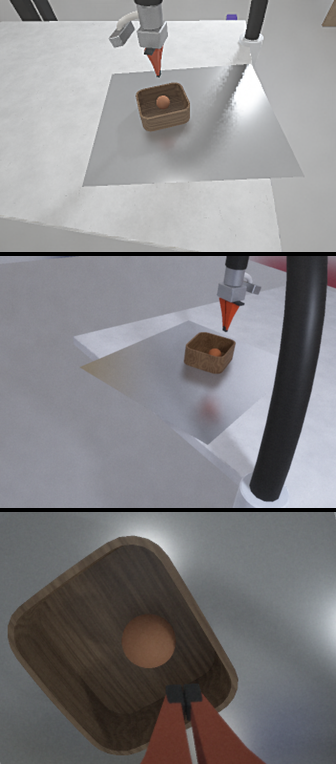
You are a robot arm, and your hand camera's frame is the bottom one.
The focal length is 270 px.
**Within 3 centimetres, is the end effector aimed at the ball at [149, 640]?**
Yes.

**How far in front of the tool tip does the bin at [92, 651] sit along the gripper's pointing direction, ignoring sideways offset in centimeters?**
Roughly 10.2 centimetres.

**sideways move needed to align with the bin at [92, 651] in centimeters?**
Left by 6.4 centimetres.

